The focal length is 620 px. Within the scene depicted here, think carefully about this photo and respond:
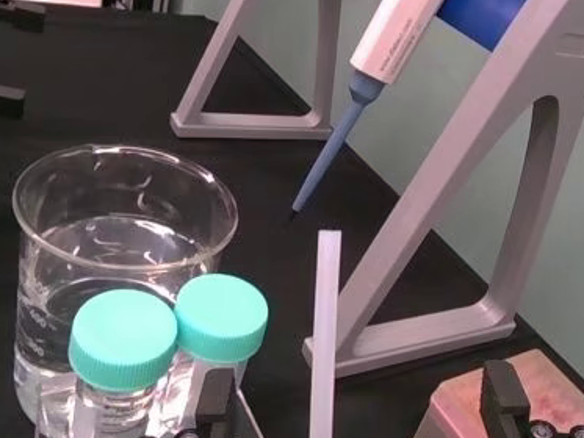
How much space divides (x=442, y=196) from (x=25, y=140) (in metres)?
0.35

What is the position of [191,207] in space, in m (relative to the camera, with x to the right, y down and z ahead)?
(-0.050, -0.006, 0.315)

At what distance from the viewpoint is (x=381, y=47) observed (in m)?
0.34

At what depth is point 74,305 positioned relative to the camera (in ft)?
0.83

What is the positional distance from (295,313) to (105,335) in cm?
22.5

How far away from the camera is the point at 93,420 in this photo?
0.22 m

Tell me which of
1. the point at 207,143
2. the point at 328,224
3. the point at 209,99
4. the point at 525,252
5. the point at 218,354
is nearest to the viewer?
the point at 218,354

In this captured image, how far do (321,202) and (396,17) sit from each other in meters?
0.23

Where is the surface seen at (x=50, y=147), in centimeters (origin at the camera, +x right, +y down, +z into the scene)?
(-19.5, -5.9, 50.6)

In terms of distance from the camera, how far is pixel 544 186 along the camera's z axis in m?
0.36

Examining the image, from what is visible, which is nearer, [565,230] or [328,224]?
[328,224]

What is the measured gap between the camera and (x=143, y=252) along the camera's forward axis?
0.31m

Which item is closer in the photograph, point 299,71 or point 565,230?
point 565,230

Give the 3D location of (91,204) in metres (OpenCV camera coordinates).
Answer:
(-0.099, -0.008, 0.310)

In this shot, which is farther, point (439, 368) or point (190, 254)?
point (439, 368)

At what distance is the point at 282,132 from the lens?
0.61m

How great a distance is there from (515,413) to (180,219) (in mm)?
204

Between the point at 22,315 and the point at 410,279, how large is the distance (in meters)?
0.29

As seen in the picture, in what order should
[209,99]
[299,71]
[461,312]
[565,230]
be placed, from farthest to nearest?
[299,71] → [565,230] → [209,99] → [461,312]

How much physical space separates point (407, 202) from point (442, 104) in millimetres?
576

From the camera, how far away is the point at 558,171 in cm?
35.8

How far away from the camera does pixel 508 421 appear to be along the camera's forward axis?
15.7cm

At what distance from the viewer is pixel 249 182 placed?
539mm
